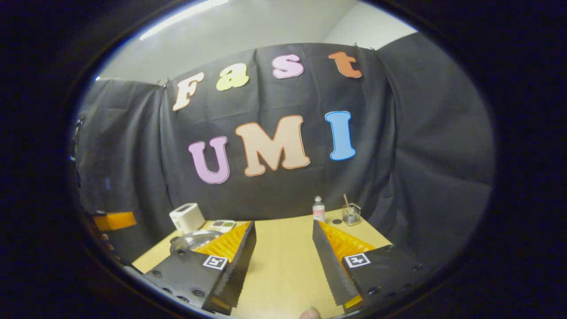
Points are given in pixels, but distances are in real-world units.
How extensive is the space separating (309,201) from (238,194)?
42.1cm

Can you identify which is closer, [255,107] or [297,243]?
[297,243]

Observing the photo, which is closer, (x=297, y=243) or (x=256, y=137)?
(x=297, y=243)

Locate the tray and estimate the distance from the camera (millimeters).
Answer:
[223, 225], 703 millimeters

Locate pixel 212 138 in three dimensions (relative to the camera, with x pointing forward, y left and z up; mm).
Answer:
(749, 422, 167)

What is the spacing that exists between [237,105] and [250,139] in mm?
254

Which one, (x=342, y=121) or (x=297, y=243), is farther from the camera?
(x=342, y=121)

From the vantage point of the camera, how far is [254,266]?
40.0cm

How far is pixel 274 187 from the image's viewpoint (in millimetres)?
791

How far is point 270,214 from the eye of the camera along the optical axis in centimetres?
80.6

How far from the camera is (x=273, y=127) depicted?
2.488 ft

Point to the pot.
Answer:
(190, 239)

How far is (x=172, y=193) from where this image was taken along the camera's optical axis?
2.242 feet

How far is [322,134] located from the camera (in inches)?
30.43

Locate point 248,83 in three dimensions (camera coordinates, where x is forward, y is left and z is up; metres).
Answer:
(0.728, 0.218, 0.553)

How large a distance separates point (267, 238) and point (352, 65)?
4.471ft

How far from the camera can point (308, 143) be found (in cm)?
77.4

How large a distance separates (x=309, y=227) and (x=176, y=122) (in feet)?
3.479

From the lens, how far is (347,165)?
803 millimetres
